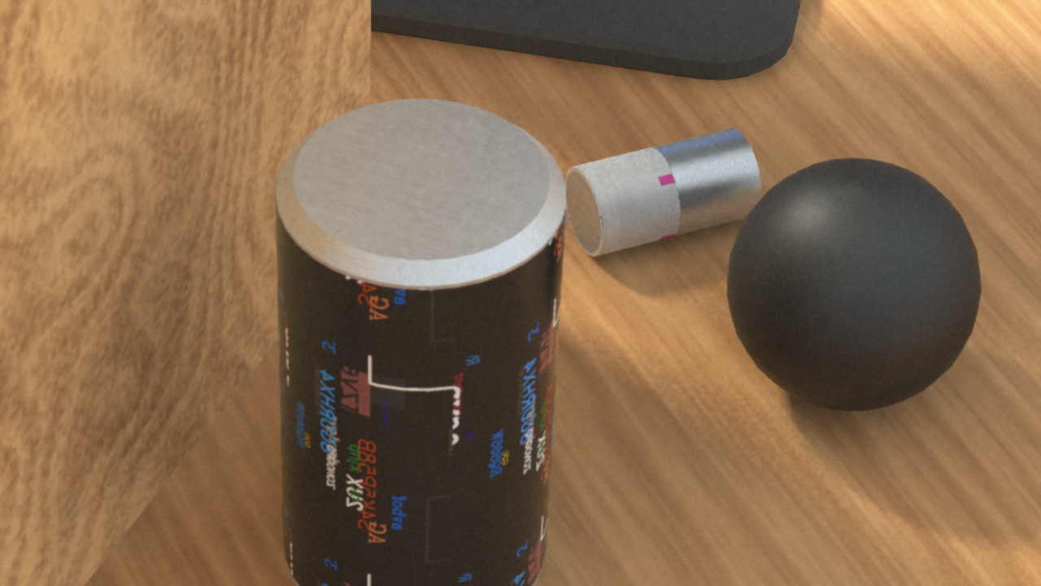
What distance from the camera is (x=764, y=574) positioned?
755 mm

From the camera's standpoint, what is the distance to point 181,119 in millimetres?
713

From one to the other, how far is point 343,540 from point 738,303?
0.431 feet

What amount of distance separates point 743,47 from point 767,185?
0.180 feet

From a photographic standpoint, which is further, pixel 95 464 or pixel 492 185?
pixel 95 464

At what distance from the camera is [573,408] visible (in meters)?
0.798

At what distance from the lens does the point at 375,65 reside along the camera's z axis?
2.984 feet

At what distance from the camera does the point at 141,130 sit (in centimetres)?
69.4

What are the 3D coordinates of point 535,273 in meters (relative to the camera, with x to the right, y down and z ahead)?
(0.003, -0.004, 0.668)

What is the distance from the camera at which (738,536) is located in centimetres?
76.5

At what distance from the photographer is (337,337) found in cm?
67.1

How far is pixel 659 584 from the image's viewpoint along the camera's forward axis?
2.464 feet

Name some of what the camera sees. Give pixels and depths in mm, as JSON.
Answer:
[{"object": "can", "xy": [418, 347], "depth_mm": 666}, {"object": "ball", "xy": [854, 284], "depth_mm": 756}]

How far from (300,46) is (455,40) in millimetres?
154

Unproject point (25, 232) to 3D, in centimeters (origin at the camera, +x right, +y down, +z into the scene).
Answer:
(-10.8, -1.3, 65.6)

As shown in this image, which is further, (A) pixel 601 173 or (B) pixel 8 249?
(A) pixel 601 173

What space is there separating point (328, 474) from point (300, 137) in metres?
0.119

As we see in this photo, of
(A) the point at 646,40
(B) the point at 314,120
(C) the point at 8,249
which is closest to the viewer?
(C) the point at 8,249
